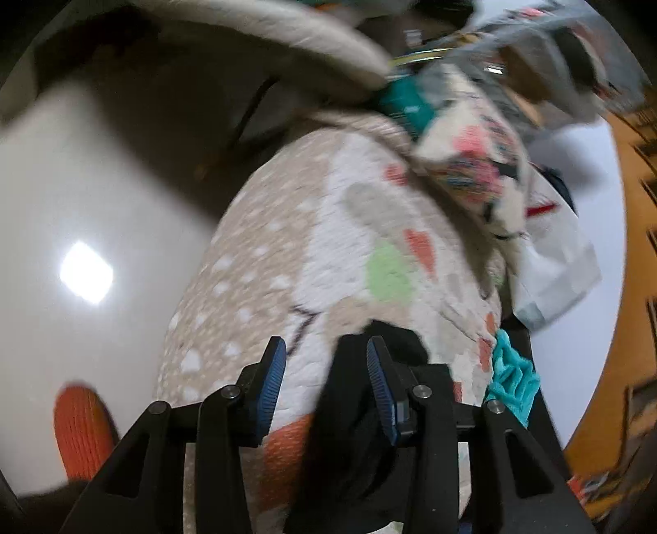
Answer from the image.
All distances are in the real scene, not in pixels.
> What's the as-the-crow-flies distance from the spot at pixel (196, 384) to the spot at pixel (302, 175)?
9.6 in
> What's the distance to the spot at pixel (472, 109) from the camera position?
13.8 in
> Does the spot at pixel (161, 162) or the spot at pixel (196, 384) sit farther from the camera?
The spot at pixel (161, 162)
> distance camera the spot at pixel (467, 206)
15.6 in
